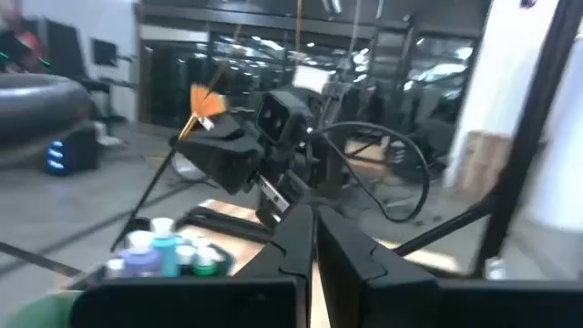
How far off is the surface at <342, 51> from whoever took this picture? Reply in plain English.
Approximately 4.0 m.
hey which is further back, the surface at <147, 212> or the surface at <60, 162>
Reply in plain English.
It would be the surface at <60, 162>.
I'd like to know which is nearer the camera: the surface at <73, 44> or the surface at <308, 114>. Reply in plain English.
The surface at <308, 114> is nearer.
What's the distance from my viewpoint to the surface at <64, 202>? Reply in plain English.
The surface at <64, 202> sits about 2.6 m away.
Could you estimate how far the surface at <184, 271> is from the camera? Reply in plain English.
It's roughly 0.5 m from the lens.
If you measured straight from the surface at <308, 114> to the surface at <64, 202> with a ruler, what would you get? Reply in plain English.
Close to 3.1 m.
